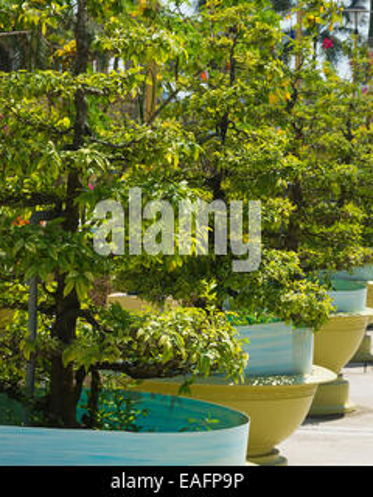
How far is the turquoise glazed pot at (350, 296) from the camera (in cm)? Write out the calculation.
Edge pixels: (329, 295), (366, 295)
True size ≈ 29.6 cm
Apparent size = 366 - 329 = 37 px
Focal length ≈ 1010 px
Depth = focal length × true size / apparent size = 1010 × 29.6 / 37 = 808.0 cm
